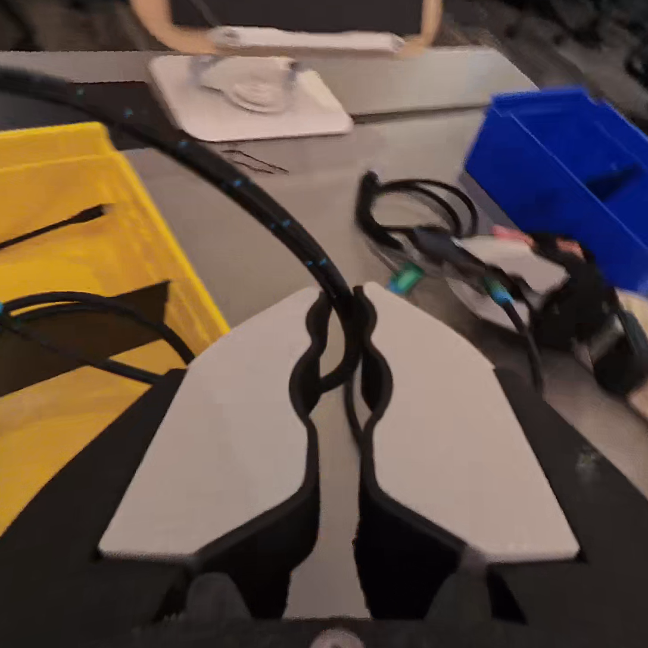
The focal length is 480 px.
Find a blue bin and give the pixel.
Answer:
(595, 187)

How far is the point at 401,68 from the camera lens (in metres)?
0.780

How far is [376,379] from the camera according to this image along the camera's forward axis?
3.72 inches

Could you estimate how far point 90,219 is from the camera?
0.401 metres

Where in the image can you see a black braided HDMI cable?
[205,156]

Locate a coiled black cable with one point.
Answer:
(416,206)

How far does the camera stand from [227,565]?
65 mm

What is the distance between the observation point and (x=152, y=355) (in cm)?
38.9

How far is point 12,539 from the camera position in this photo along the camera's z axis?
6.6cm

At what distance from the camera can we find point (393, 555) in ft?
0.234

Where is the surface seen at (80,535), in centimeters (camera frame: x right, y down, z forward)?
(-3.3, 2.9, 6.6)

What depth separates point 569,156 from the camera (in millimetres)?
718

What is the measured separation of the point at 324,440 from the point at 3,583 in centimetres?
33.5

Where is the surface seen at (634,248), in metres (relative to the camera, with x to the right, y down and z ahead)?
(0.328, -0.079, 0.490)
